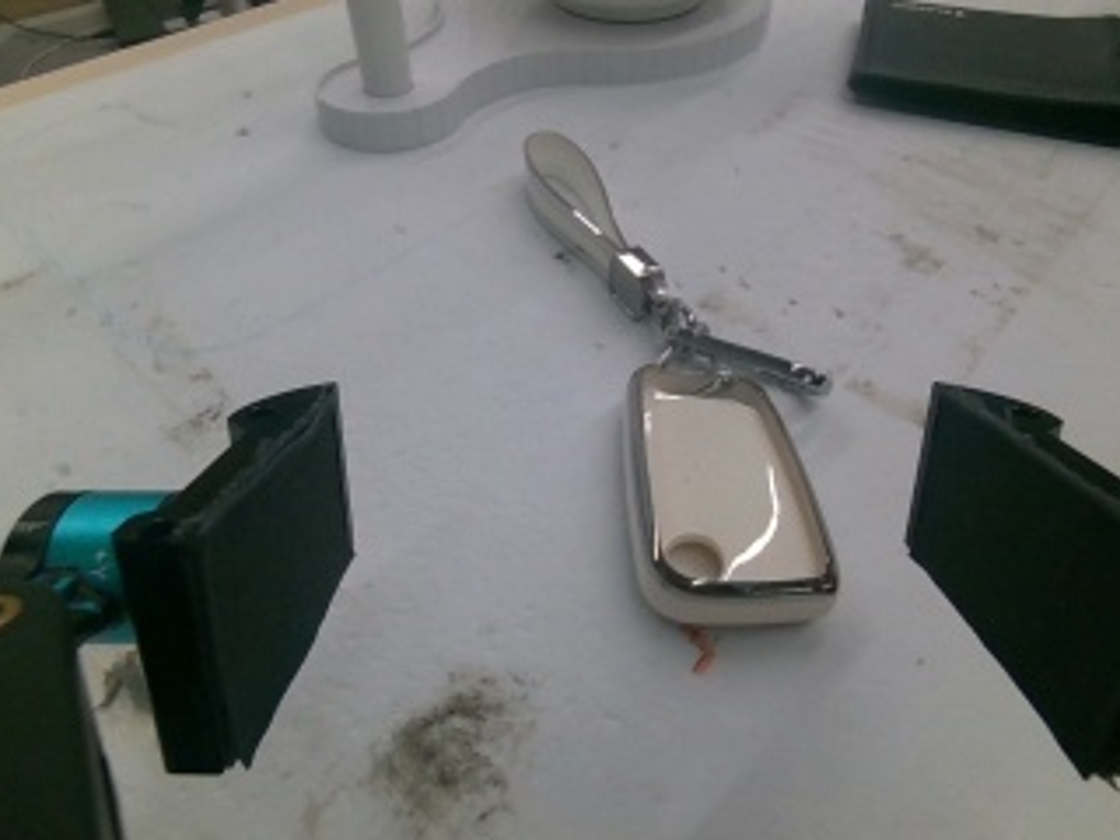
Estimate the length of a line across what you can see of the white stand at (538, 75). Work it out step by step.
Physical size ≈ 15.2 cm
Endpoints: (330, 75), (687, 75)
Size in pixels = 687 - 330 = 357 px
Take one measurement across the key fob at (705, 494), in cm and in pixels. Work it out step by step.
Physical size ≈ 4.0 cm
Endpoints: (627, 499), (809, 488)
Size in pixels = sqrt((809 - 627)^2 + (499 - 488)^2) = 182 px
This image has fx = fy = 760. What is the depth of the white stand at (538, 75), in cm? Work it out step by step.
Depth = focal length * physical size / size in pixels = 760 * 15.2 / 357 = 32.4 cm
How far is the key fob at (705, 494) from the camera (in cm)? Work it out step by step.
Depth = focal length * physical size / size in pixels = 760 * 4.0 / 182 = 16.7 cm
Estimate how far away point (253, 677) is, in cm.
7.7
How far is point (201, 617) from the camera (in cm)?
6.9
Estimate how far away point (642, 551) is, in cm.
16.0
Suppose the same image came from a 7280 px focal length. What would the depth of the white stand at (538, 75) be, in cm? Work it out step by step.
Depth = focal length * physical size / size in pixels = 7280 * 15.2 / 357 = 310.0 cm
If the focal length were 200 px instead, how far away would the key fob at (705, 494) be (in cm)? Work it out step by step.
Depth = focal length * physical size / size in pixels = 200 * 4.0 / 182 = 4.4 cm
